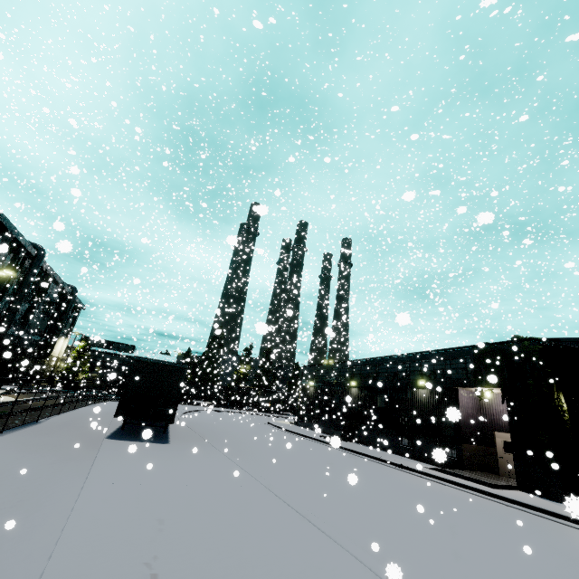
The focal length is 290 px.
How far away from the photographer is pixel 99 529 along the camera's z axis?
521 cm

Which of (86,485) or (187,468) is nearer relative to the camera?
(86,485)

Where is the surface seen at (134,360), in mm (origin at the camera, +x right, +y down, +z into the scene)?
(-7683, 3517, 14336)

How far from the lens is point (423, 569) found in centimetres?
605

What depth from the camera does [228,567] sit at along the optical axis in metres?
4.61

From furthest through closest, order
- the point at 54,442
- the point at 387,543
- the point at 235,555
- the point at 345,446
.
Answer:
the point at 345,446 > the point at 54,442 > the point at 387,543 > the point at 235,555

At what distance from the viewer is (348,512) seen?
8875 mm

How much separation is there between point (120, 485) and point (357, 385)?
83.6ft

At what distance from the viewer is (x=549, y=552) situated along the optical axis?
805cm

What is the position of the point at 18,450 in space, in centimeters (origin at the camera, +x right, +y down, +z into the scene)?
(-959, 568, 1024)

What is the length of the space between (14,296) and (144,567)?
41.4 metres

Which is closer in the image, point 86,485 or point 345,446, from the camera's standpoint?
point 86,485

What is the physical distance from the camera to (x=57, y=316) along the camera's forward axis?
1940 inches

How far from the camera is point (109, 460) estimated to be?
9719 millimetres

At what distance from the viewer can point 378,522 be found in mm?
8391

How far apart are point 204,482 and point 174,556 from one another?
4450 mm

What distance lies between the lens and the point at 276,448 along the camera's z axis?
63.3ft

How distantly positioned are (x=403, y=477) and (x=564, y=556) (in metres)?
8.52

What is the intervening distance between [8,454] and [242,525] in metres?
8.78

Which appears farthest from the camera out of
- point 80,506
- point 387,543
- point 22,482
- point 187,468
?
point 187,468

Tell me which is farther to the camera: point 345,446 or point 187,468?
point 345,446

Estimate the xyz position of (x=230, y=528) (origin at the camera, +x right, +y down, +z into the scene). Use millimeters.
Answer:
(-1225, 4946, 5984)

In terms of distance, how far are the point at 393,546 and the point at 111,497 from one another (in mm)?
6764
